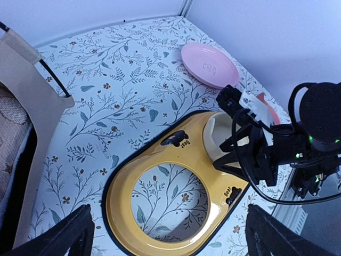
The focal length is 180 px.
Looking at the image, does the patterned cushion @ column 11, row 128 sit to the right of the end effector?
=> no
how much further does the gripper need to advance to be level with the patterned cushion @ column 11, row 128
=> 0.114 metres
